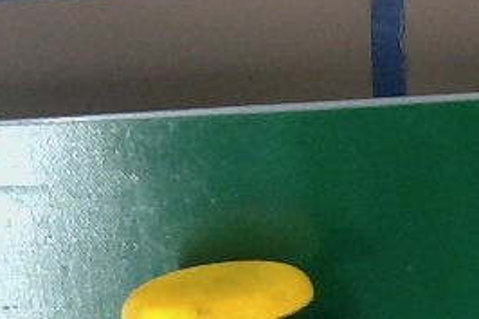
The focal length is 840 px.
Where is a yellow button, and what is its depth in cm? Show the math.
Pixel: (218, 309)
Opposite edges: (123, 309), (299, 309)
Size in the image = 299 - 123 = 176 px
Real size: about 3.7 cm
Distance from the camera = focal length * real size / size in the image = 840 * 3.7 / 176 = 17.7 cm
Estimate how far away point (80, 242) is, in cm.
19.3
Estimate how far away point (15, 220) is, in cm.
19.3
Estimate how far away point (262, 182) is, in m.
0.189
